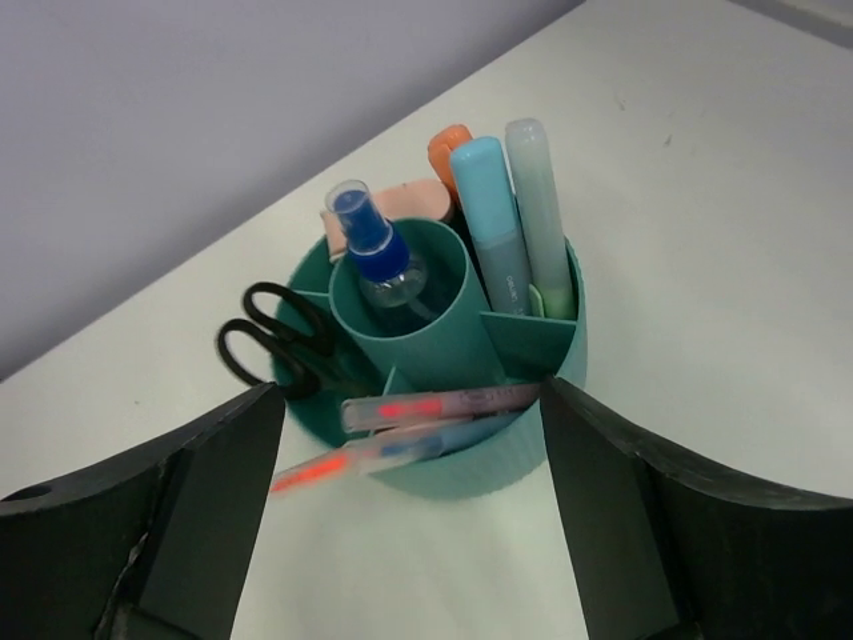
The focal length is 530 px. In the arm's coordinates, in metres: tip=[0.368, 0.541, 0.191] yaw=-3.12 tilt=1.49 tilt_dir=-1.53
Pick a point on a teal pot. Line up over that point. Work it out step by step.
Teal pot: pixel (467, 470)
Spot straight below the gripper: (460, 466)
Offset right in the image ≈ 0.000 m
Offset up in the image ≈ 0.002 m
Image right, in the arm's axes = (cos(yaw), sin(yaw)) = (cos(-3.12), sin(-3.12)) = (-1.000, -0.022)
Image up, in the arm's axes = (-sin(yaw), cos(yaw)) = (0.022, -1.000)
Move = offset right * image right + offset up * image up = 0.000 * (-1.000, -0.022) + 0.002 * (0.022, -1.000) = (0.000, -0.002) m
New position = tip + move = (0.368, 0.541) + (0.000, -0.002) = (0.368, 0.539) m
Length of the move = sqrt(0.000^2 + (-0.002)^2) = 0.002 m
Lined up before moving (within 0.02 m)? 0.002 < 0.02, so yes
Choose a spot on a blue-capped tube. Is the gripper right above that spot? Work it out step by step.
Blue-capped tube: pixel (373, 254)
Spot straight below the gripper: (460, 466)
Offset right in the image ≈ -0.021 m
Offset up in the image ≈ 0.072 m
Image right, in the arm's axes = (cos(yaw), sin(yaw)) = (cos(-3.12), sin(-3.12)) = (-1.000, -0.022)
Image up, in the arm's axes = (-sin(yaw), cos(yaw)) = (0.022, -1.000)
Move = offset right * image right + offset up * image up = -0.021 * (-1.000, -0.022) + 0.072 * (0.022, -1.000) = (0.023, -0.072) m
New position = tip + move = (0.368, 0.541) + (0.023, -0.072) = (0.391, 0.469) m
Length of the move = sqrt(0.023^2 + (-0.072)^2) = 0.076 m
Lined up (within 0.02 m)? 0.076 >= 0.02, so no
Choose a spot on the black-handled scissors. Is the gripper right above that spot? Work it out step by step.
Black-handled scissors: pixel (280, 340)
Spot straight below the gripper: (460, 466)
Offset right in the image ≈ -0.076 m
Offset up in the image ≈ 0.060 m
Image right, in the arm's axes = (cos(yaw), sin(yaw)) = (cos(-3.12), sin(-3.12)) = (-1.000, -0.022)
Image up, in the arm's axes = (-sin(yaw), cos(yaw)) = (0.022, -1.000)
Move = offset right * image right + offset up * image up = -0.076 * (-1.000, -0.022) + 0.060 * (0.022, -1.000) = (0.077, -0.058) m
New position = tip + move = (0.368, 0.541) + (0.077, -0.058) = (0.445, 0.483) m
Length of the move = sqrt(0.077^2 + (-0.058)^2) = 0.096 m
Lined up (within 0.02 m)? 0.096 >= 0.02, so no
